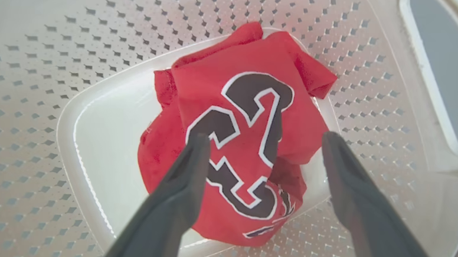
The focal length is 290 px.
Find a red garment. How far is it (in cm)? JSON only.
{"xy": [236, 89], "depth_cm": 17.4}
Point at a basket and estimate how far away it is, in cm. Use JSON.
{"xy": [36, 38], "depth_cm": 17.4}
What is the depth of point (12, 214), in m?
0.203
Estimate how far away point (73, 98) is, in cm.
25.7
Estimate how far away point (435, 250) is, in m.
0.166
